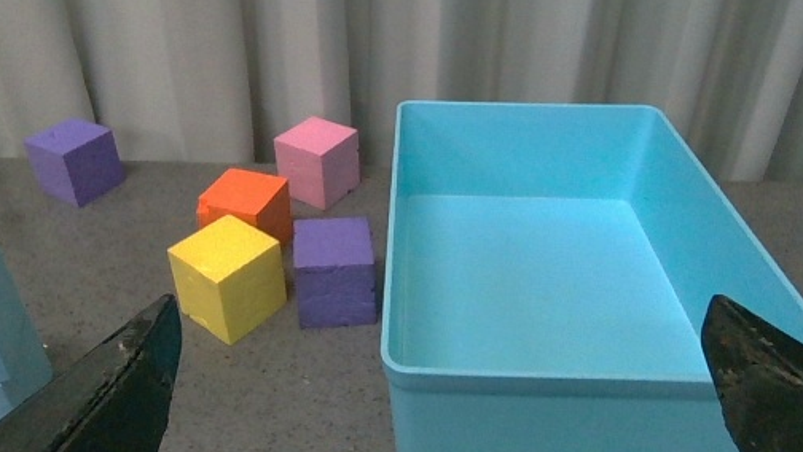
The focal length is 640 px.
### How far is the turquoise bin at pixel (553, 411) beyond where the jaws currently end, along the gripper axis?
That'd be 14.6 cm.

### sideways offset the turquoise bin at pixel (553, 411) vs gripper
Looks like 8.4 cm to the right.

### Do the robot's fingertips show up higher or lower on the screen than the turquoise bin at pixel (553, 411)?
In the image, the robot's fingertips appear higher than the turquoise bin at pixel (553, 411).

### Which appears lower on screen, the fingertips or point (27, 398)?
In the picture, point (27, 398) appears lower than the fingertips.

